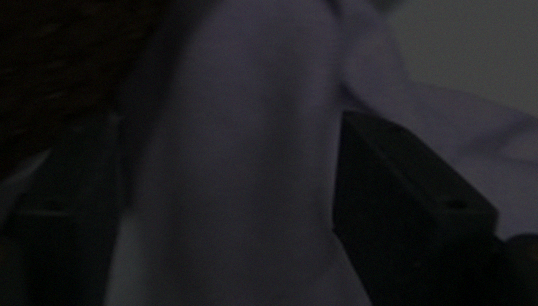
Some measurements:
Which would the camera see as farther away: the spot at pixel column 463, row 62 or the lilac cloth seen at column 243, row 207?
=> the spot at pixel column 463, row 62
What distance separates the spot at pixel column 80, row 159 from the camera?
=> 0.083 m
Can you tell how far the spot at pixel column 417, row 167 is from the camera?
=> 0.086 m
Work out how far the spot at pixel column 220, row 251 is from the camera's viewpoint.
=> 0.140 m
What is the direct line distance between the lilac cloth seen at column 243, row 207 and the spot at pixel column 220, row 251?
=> 0.012 m
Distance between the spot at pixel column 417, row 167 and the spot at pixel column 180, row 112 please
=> 0.073 m
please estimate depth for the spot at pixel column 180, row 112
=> 0.144 m
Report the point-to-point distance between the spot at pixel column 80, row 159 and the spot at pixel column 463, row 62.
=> 0.165 m
